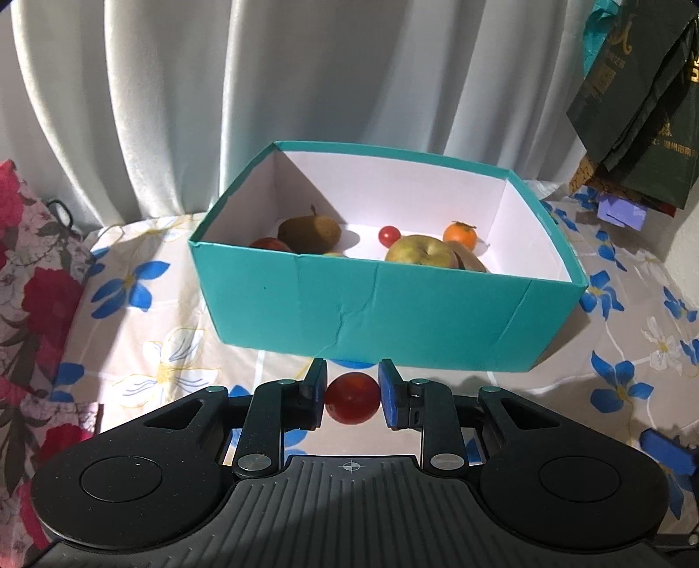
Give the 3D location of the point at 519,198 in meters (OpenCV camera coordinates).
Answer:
(0.188, -0.099, 0.318)

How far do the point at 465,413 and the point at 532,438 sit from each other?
2.6 cm

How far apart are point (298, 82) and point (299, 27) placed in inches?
2.95

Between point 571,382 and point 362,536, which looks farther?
point 571,382

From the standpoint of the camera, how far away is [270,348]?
0.872 ft

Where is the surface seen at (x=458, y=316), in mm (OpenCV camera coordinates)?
(75, 20, 218)

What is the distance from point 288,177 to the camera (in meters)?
0.374

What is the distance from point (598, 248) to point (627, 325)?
17.3cm

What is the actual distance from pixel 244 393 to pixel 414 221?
28.5cm

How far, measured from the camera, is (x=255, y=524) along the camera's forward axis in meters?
0.043

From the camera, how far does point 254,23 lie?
258 millimetres

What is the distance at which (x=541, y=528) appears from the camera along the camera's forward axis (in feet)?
0.124

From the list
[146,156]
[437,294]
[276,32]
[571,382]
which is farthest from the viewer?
[146,156]

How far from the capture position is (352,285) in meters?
0.206

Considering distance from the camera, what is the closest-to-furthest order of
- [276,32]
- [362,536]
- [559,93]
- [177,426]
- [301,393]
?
1. [362,536]
2. [177,426]
3. [301,393]
4. [276,32]
5. [559,93]

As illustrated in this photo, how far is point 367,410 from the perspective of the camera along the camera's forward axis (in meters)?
0.128

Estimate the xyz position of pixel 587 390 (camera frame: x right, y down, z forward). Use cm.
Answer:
(23.4, 10.1, 24.7)

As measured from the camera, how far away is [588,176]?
365mm

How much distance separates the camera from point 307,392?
10.0cm

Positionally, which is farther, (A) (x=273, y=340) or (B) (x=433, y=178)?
(B) (x=433, y=178)

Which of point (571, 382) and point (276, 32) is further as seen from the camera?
point (276, 32)

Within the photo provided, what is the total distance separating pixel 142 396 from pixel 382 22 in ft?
1.615

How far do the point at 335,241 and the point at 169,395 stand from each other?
0.761 feet
